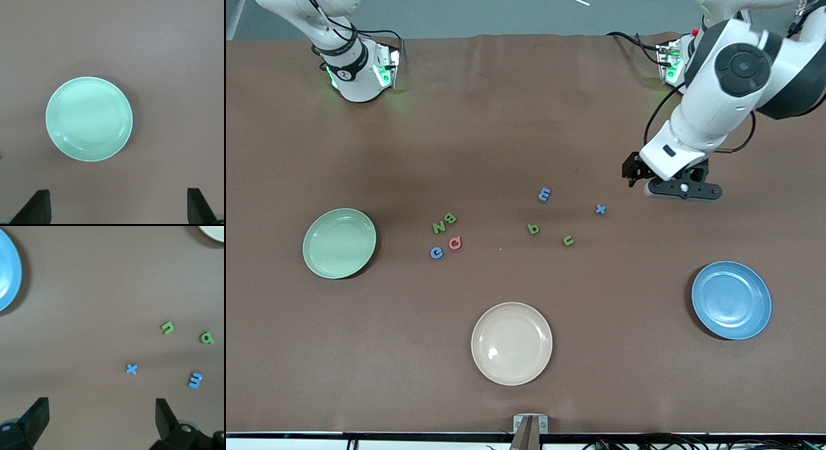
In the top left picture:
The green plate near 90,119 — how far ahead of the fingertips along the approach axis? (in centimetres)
39.0 centimetres
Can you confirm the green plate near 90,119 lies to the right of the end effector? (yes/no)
no
